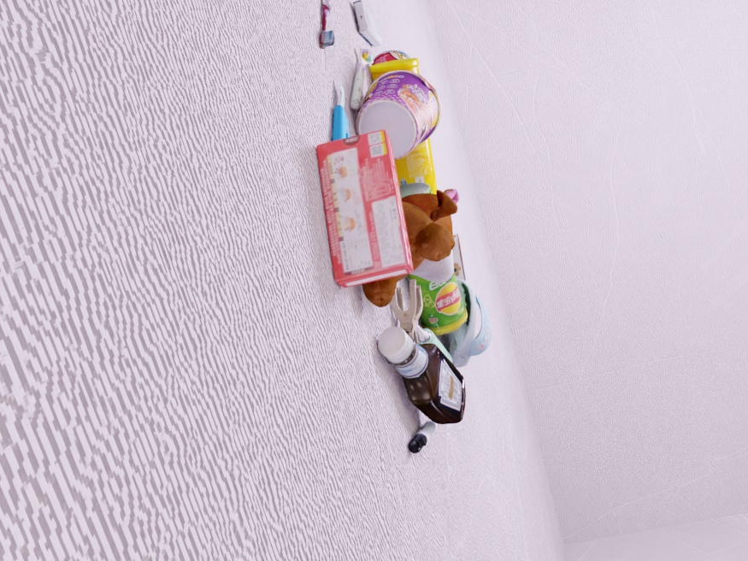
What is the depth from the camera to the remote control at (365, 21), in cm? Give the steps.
Edges: (353, 1), (374, 47)
Actual span across the view: about 8.2 cm
Apparent span = sqrt((374 - 353)^2 + (47 - 1)^2) = 51 px
Focal length: about 780 px
Distance from the camera = focal length * actual span / apparent span = 780 * 8.2 / 51 = 125.4 cm
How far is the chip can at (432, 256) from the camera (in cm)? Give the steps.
Edges: (427, 192), (446, 339)
Actual span across the view: about 21.4 cm
Apparent span = sqrt((446 - 427)^2 + (339 - 192)^2) = 148 px
Distance from the camera = focal length * actual span / apparent span = 780 * 21.4 / 148 = 112.8 cm
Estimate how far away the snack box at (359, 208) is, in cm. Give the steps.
Edges: (349, 137), (375, 281)
Actual span across the view: about 14.6 cm
Apparent span = sqrt((375 - 349)^2 + (281 - 137)^2) = 146 px
Distance from the camera = focal length * actual span / apparent span = 780 * 14.6 / 146 = 78.0 cm
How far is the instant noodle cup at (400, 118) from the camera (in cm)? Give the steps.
Edges: (434, 88), (391, 151)
Actual span across the view: about 10.2 cm
Apparent span = sqrt((434 - 391)^2 + (151 - 88)^2) = 76 px
Distance from the camera = focal length * actual span / apparent span = 780 * 10.2 / 76 = 104.7 cm
